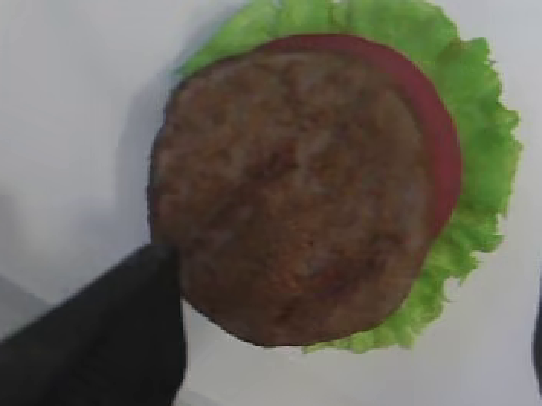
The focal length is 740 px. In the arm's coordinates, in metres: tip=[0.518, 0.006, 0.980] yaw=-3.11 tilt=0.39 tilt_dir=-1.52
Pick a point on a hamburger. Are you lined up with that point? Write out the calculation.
Hamburger: at (336, 148)
Spot straight below the gripper: (363, 236)
Offset right in the picture ~ -0.008 m
Offset up in the picture ~ 0.026 m
Picture right, in the arm's axes = (cos(yaw), sin(yaw)) = (cos(-3.11), sin(-3.11)) = (-1.000, -0.032)
Picture up, in the arm's axes = (-sin(yaw), cos(yaw)) = (0.032, -1.000)
Move = offset right * picture right + offset up * picture up = -0.008 * (-1.000, -0.032) + 0.026 * (0.032, -1.000) = (0.009, -0.026) m
New position = tip + move = (0.518, 0.006) + (0.009, -0.026) = (0.527, -0.020) m
Distance to move = sqrt(0.009**2 + (-0.026)**2) = 0.028 m
Lined up (within 0.02 m)? 0.028 >= 0.02, so no
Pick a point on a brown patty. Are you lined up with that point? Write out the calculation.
Brown patty: at (292, 185)
Spot straight below the gripper: (363, 236)
Offset right in the picture ~ -0.022 m
Offset up in the picture ~ 0.016 m
Picture right, in the arm's axes = (cos(yaw), sin(yaw)) = (cos(-3.11), sin(-3.11)) = (-1.000, -0.032)
Picture up, in the arm's axes = (-sin(yaw), cos(yaw)) = (0.032, -1.000)
Move = offset right * picture right + offset up * picture up = -0.022 * (-1.000, -0.032) + 0.016 * (0.032, -1.000) = (0.023, -0.015) m
New position = tip + move = (0.518, 0.006) + (0.023, -0.015) = (0.541, -0.009) m
Distance to move = sqrt(0.023**2 + (-0.015)**2) = 0.027 m
Lined up (within 0.02 m)? 0.027 >= 0.02, so no
